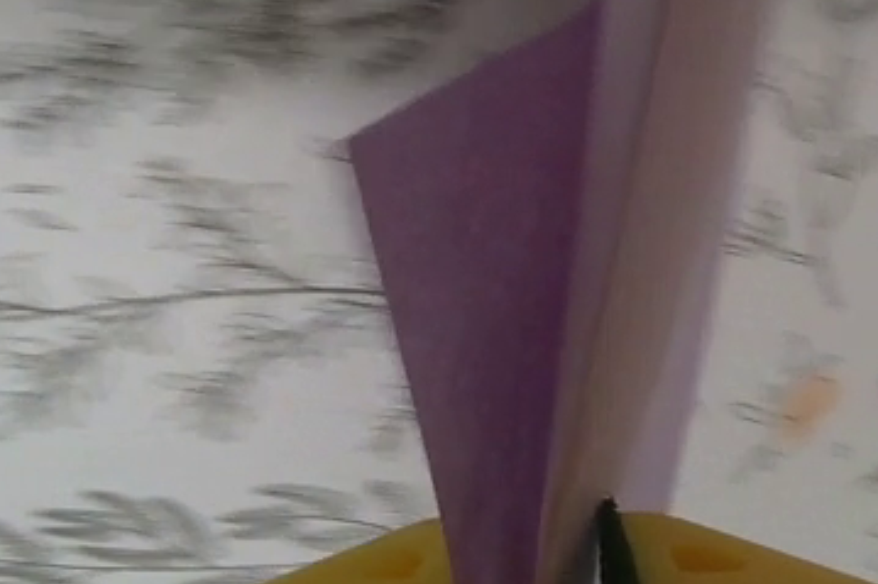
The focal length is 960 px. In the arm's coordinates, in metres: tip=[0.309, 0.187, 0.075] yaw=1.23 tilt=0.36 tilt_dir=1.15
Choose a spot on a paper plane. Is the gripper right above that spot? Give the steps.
Paper plane: pixel (480, 243)
Going straight down, the gripper lands at: (397, 263)
Error right in the picture ≈ 0.013 m
Error up in the picture ≈ 0.000 m
Picture right, in the arm's axes = (cos(yaw), sin(yaw)) = (cos(1.23), sin(1.23)) = (0.334, 0.942)
Picture up, in the arm's axes = (-sin(yaw), cos(yaw)) = (-0.942, 0.334)
Move = error right · picture right + error up · picture up = 0.013 · (0.334, 0.942) + 0.000 · (-0.942, 0.334) = (0.004, 0.012) m
Target = tip + move = (0.309, 0.187) + (0.004, 0.012) = (0.313, 0.199) m
Length of the move = √(0.004² + 0.012²) = 0.013 m
Lined up (within 0.02 m)? 0.013 < 0.02, so yes
